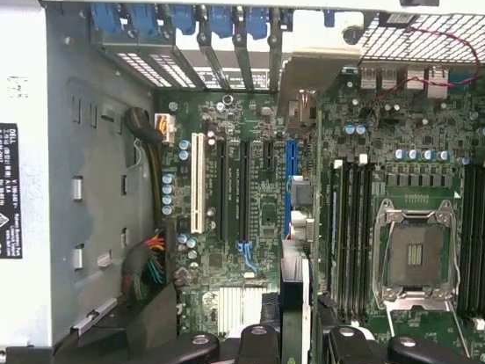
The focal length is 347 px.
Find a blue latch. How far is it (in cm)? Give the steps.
Position in the image: (221, 21)
Edges: (209, 21), (232, 21)
Size in pixels = 232 - 209 = 23 px
Actual size ≈ 1.2 cm
Depth = focal length · actual size / size in pixels = 347 · 1.2 / 23 = 18.1 cm
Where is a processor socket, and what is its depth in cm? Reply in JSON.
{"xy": [415, 255], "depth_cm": 31.7}
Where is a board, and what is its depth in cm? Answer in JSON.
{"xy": [265, 123], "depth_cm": 30.8}
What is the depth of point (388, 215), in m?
0.312
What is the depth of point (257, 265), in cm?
31.4
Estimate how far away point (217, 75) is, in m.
0.261
